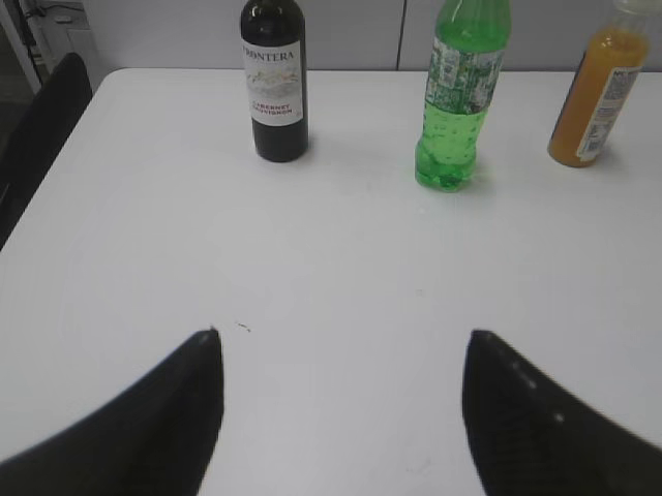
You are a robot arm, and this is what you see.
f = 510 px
| tool tip to the green bottle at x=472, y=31 | 35.6 centimetres |
